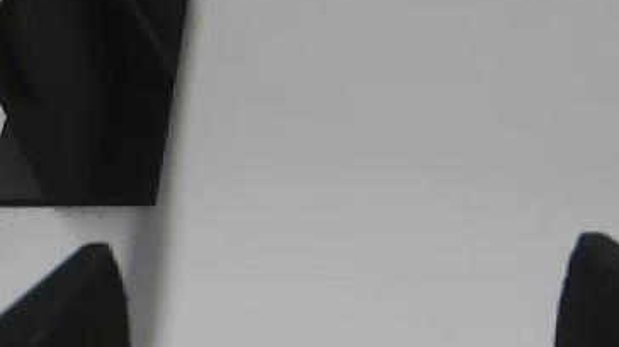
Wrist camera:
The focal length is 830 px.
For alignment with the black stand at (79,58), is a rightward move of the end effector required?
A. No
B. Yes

A

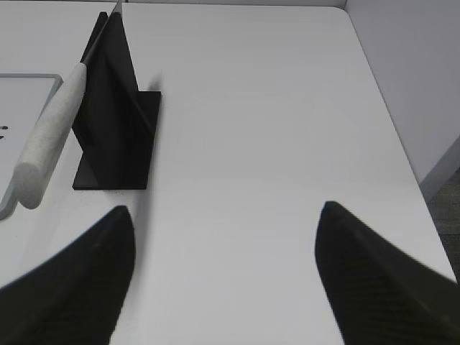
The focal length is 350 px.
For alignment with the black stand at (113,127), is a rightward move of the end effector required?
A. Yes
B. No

B

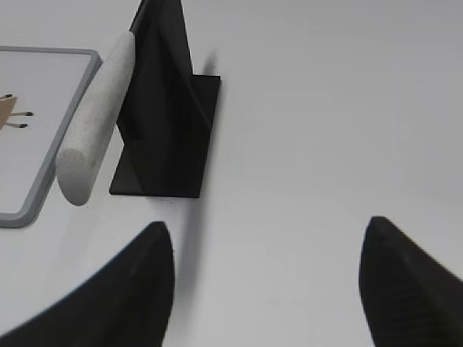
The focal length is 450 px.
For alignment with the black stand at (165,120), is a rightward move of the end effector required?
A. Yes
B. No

B

